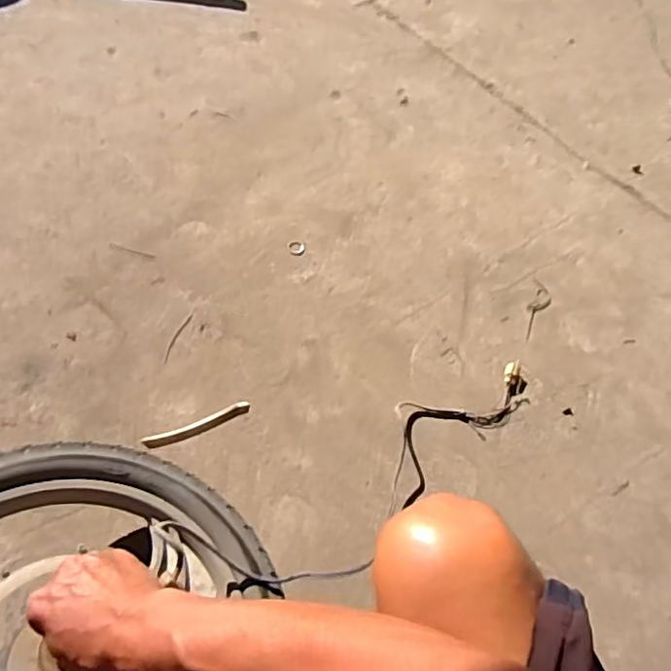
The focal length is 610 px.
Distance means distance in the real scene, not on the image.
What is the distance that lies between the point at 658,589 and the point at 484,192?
700 mm

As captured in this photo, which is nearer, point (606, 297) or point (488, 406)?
point (488, 406)

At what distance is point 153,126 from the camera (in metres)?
1.144

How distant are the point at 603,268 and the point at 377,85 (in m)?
0.587

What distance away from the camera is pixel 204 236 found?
3.334 feet

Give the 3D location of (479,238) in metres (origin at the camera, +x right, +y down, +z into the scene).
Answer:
(0.253, -0.170, 1.074)

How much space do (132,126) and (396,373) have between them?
0.685 meters

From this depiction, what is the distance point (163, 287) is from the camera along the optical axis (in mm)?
961

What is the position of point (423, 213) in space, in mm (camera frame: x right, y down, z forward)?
(157, -218, 1094)

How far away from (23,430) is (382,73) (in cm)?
96.8

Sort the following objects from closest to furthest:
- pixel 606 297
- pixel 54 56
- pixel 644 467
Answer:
pixel 644 467, pixel 606 297, pixel 54 56

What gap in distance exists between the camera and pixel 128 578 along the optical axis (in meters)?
0.469

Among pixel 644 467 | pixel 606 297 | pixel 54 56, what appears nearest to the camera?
pixel 644 467

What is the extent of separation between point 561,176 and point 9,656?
1.122m

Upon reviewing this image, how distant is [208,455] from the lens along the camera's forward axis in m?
0.822

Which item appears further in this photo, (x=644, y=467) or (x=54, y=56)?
(x=54, y=56)

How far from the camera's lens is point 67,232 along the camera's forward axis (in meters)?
0.987

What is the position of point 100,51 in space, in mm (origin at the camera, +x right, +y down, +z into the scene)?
(-473, -573, 1233)

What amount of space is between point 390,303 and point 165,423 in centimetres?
39.2

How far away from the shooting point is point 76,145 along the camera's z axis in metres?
1.105

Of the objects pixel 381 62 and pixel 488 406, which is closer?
pixel 488 406

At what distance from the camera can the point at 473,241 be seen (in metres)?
1.068

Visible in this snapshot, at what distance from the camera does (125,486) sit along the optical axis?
27.52 inches
